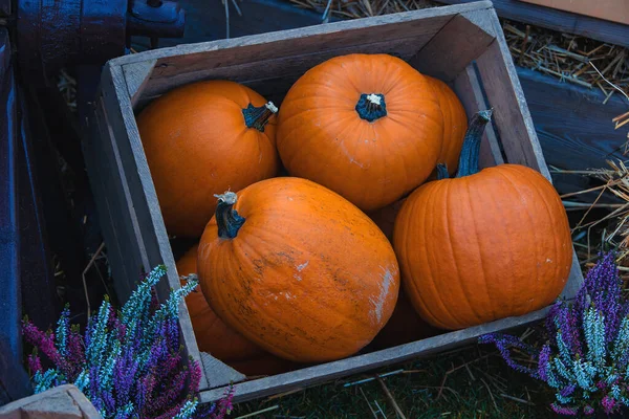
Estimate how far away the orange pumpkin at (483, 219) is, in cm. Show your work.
Edges: (482, 110), (482, 324)
True span ≈ 25.3 cm
Span in pixels = 324 - 110 = 214 px
Focal length ≈ 1360 px
Depth = focal length * true span / span in pixels = 1360 * 25.3 / 214 = 160.8 cm
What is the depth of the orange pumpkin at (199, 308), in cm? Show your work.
Edges: (185, 252), (248, 357)
True span ≈ 15.2 cm
Span in pixels = sqrt((248 - 185)^2 + (357 - 252)^2) = 122 px
Depth = focal length * true span / span in pixels = 1360 * 15.2 / 122 = 169.4 cm
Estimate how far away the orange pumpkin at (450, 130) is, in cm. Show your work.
Edges: (435, 77), (451, 174)
True span ≈ 12.9 cm
Span in pixels = sqrt((451 - 435)^2 + (174 - 77)^2) = 98 px
Depth = focal length * true span / span in pixels = 1360 * 12.9 / 98 = 179.0 cm
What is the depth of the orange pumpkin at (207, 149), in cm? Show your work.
Edges: (198, 81), (197, 237)
True span ≈ 19.4 cm
Span in pixels = sqrt((198 - 197)^2 + (237 - 81)^2) = 156 px
Depth = focal length * true span / span in pixels = 1360 * 19.4 / 156 = 169.1 cm
